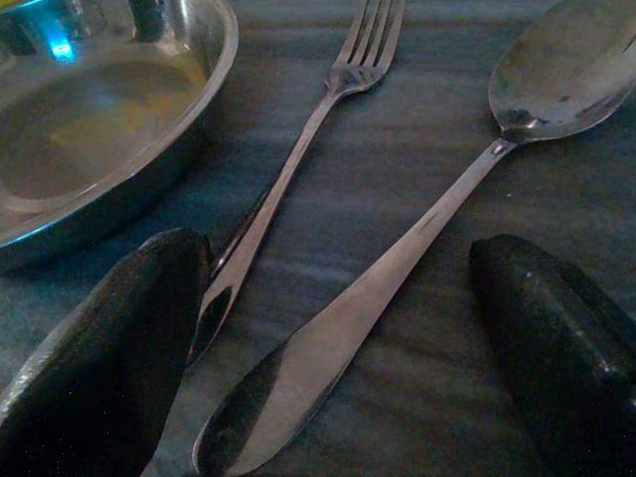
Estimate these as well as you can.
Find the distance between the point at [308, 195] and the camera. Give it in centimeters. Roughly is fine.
~12 cm
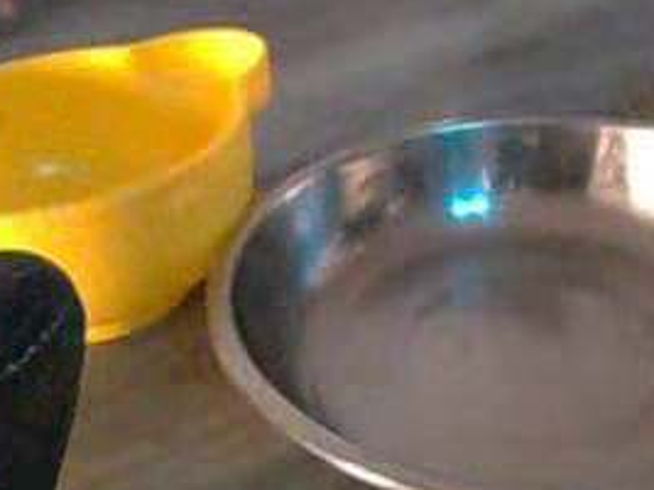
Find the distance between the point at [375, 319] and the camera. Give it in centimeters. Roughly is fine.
~26 cm
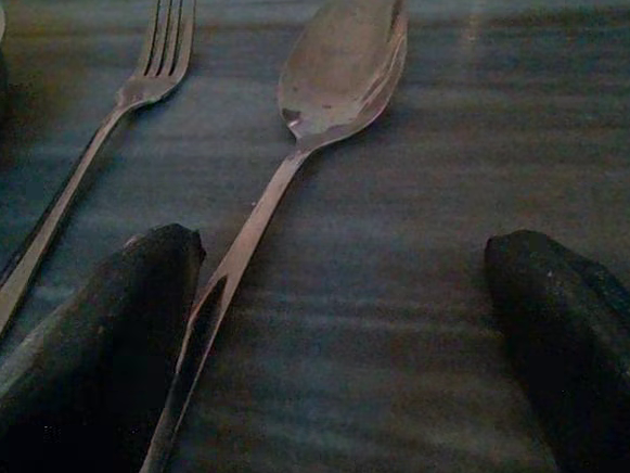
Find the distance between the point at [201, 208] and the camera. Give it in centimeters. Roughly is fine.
~12 cm
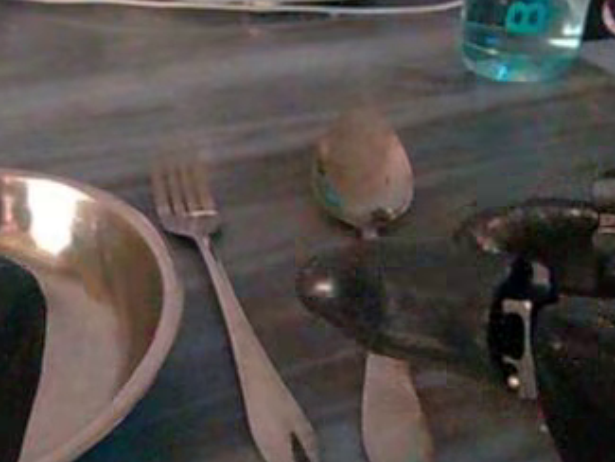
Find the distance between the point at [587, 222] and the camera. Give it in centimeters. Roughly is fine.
~16 cm
